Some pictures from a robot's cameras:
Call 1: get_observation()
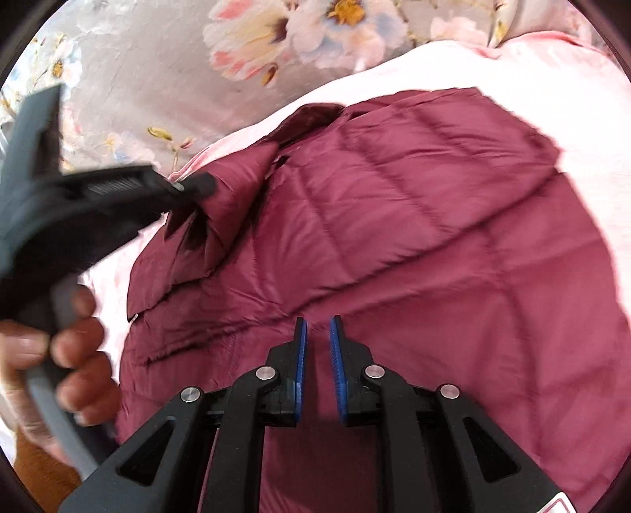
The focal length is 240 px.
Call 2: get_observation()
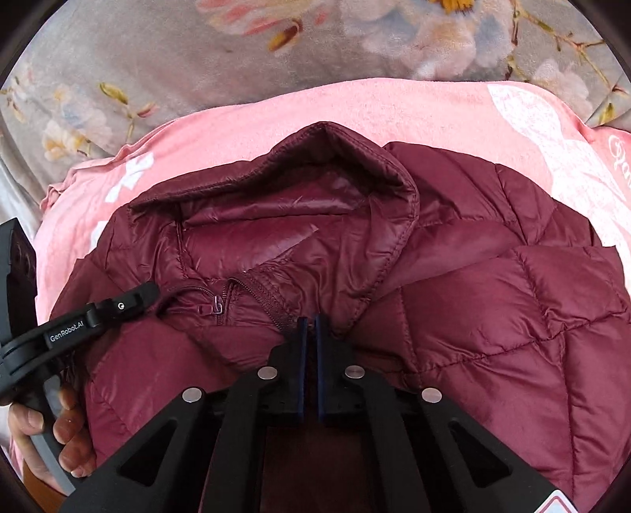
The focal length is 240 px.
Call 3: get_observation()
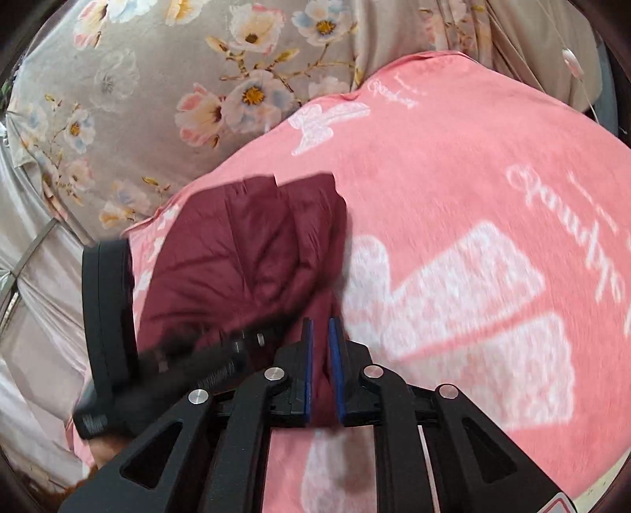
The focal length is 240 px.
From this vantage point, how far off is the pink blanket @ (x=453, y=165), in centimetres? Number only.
26
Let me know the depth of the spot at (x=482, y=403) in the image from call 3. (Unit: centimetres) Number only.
12
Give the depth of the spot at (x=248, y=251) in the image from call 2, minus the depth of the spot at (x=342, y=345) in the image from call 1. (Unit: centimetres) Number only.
6
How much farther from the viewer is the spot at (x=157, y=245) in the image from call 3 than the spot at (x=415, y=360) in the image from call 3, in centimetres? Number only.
53
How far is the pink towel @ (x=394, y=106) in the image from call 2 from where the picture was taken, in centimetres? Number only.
19
